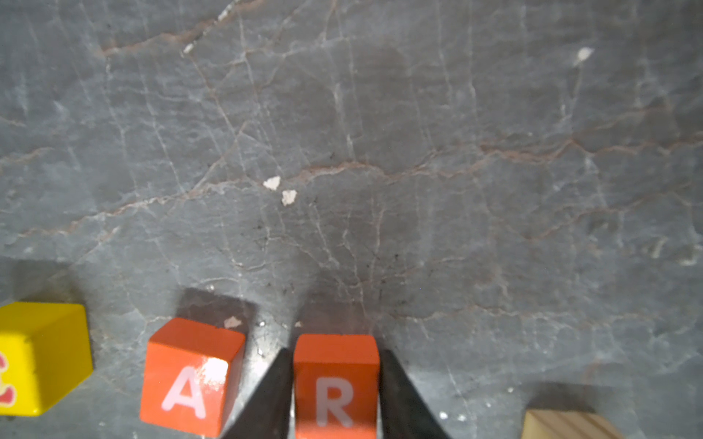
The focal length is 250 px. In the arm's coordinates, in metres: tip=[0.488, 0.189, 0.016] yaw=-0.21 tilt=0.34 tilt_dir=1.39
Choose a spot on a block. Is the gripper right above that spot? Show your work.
Block: pixel (190, 374)
Going straight down, the gripper lands at: (340, 359)
Offset right in the image: about -0.052 m
Offset up in the image: about 0.002 m
Image right, in the arm's axes = (cos(yaw), sin(yaw)) = (cos(-0.21), sin(-0.21)) = (0.978, -0.208)
Image up, in the arm's axes = (-sin(yaw), cos(yaw)) = (0.208, 0.978)
Move = offset right * image right + offset up * image up = -0.052 * (0.978, -0.208) + 0.002 * (0.208, 0.978) = (-0.050, 0.013) m
New position = tip + move = (0.488, 0.189) + (-0.050, 0.013) = (0.438, 0.202) m
Distance to move = sqrt((-0.050)^2 + 0.013^2) = 0.052 m
Lined up (within 0.02 m)? 0.052 >= 0.02, so no
